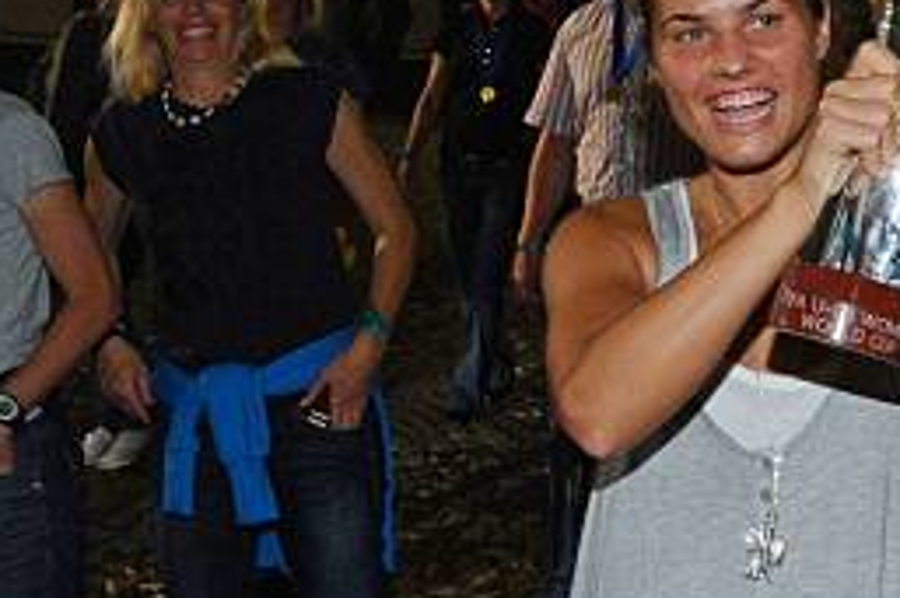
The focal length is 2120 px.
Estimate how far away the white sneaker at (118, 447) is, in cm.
925.8
